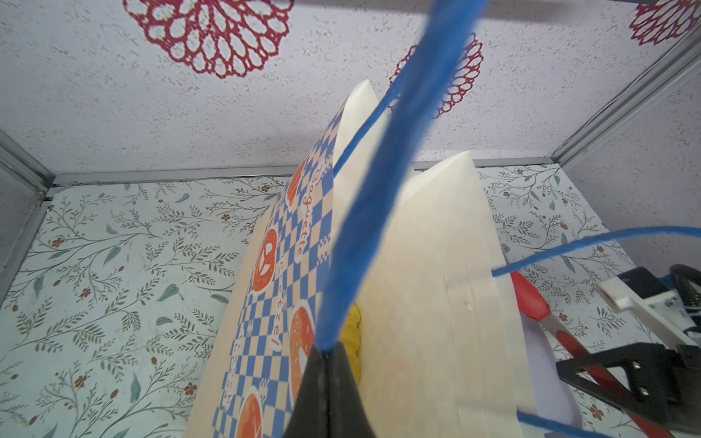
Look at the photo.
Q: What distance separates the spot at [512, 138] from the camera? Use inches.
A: Maybe 23.9 inches.
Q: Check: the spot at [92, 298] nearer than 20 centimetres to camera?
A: No.
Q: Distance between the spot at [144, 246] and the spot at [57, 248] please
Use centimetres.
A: About 13.1 centimetres, straight-line.
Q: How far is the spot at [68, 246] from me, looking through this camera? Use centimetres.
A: Maybe 39.8 centimetres.
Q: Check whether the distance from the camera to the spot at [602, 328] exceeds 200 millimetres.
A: Yes.
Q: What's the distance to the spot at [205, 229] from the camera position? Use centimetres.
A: The depth is 43.8 centimetres.
